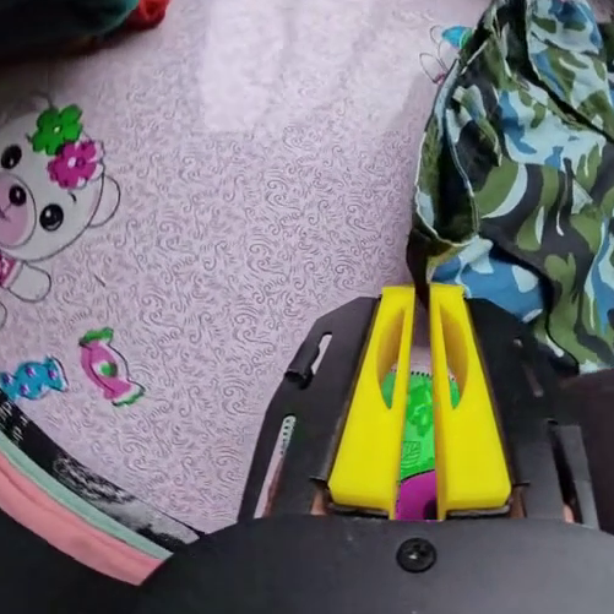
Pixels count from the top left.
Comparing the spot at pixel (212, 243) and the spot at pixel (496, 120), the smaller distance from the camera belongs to the spot at pixel (212, 243).
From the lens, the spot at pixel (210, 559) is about 5.2 centimetres away.
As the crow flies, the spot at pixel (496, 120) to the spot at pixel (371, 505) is 30.9 centimetres.
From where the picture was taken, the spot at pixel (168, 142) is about 19.9 centimetres away.
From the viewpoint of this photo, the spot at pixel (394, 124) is 23.6 centimetres away.
